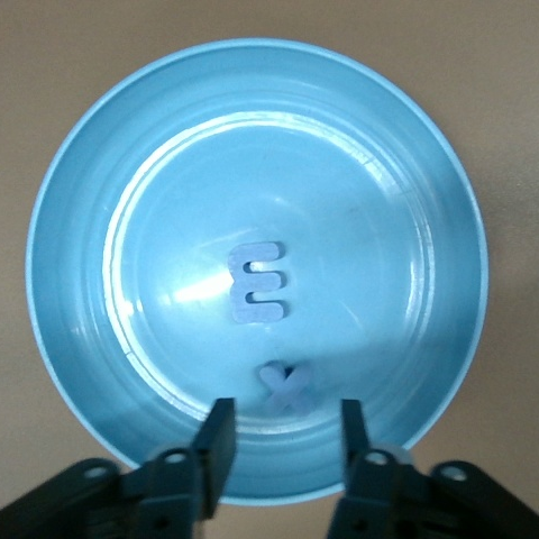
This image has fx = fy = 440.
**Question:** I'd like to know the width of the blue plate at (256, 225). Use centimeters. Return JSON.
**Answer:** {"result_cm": 19.8}

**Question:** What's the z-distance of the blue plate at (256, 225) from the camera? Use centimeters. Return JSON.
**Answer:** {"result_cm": 20.6}

